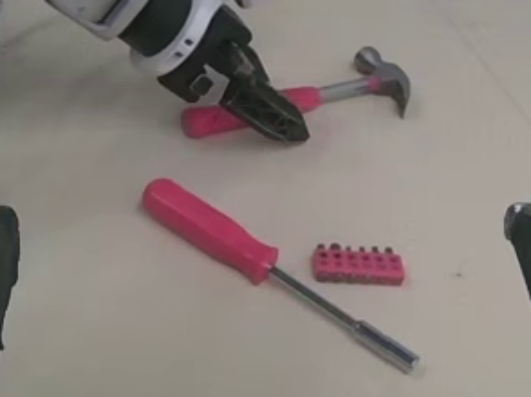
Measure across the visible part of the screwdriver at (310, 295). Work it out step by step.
Actual size ≈ 16.8 cm
Edges: (145, 188), (414, 363)
Apparent size = √((414 − 145)² + (363 − 188)²) = 321 px
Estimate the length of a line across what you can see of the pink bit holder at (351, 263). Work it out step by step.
Actual size ≈ 4.8 cm
Edges: (313, 262), (403, 266)
Apparent size = √((403 − 313)² + (266 − 262)²) = 90 px
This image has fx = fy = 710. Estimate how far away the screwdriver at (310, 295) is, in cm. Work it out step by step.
Distance from the camera = focal length × actual size ÷ apparent size = 710 × 16.8 ÷ 321 = 37.2 cm
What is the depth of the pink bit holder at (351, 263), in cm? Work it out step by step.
Distance from the camera = focal length × actual size ÷ apparent size = 710 × 4.8 ÷ 90 = 37.9 cm
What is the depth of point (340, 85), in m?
0.504
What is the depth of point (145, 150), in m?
0.445
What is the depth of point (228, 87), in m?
0.438
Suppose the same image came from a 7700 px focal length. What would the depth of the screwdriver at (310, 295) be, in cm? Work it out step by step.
Distance from the camera = focal length × actual size ÷ apparent size = 7700 × 16.8 ÷ 321 = 403.0 cm
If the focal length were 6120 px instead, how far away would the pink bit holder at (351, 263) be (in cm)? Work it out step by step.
Distance from the camera = focal length × actual size ÷ apparent size = 6120 × 4.8 ÷ 90 = 326.4 cm
